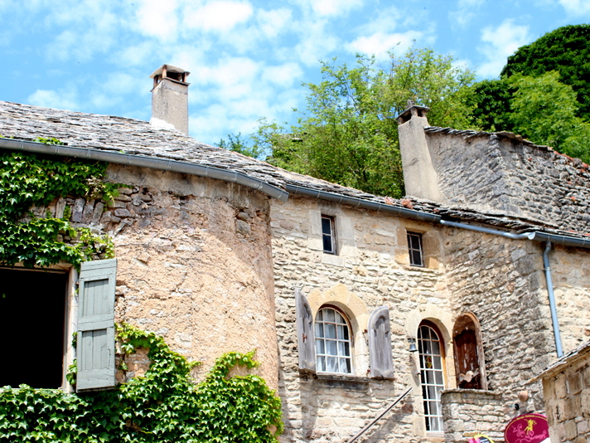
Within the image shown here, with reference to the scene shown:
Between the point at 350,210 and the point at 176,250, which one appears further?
the point at 350,210

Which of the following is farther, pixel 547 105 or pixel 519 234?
pixel 547 105

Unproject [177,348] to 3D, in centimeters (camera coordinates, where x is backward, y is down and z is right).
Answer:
(-924, 152, -141)

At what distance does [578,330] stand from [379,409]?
3.42 meters

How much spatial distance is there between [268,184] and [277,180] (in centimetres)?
53

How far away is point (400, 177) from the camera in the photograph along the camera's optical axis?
2134 centimetres

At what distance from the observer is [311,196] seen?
1262cm

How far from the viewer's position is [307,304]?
11.8m

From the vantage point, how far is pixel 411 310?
516 inches

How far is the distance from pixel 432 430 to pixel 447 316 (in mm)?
2023

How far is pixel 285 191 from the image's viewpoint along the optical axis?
1100cm

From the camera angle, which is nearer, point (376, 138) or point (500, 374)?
point (500, 374)

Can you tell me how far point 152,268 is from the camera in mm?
9463

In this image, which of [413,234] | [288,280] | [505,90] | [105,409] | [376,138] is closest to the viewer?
[105,409]

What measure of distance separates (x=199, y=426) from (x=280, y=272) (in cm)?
337

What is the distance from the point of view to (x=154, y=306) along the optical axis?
30.4 feet

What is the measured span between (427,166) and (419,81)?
731cm

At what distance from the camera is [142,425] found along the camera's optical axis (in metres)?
8.74

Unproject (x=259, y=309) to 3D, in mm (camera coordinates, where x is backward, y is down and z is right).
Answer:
(-10329, 1189, -475)

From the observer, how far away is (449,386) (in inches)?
513

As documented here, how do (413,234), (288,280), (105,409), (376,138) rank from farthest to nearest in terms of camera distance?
(376,138) → (413,234) → (288,280) → (105,409)

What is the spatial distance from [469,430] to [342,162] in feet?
38.6

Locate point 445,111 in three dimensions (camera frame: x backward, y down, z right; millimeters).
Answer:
(-22698, -3253, 4456)
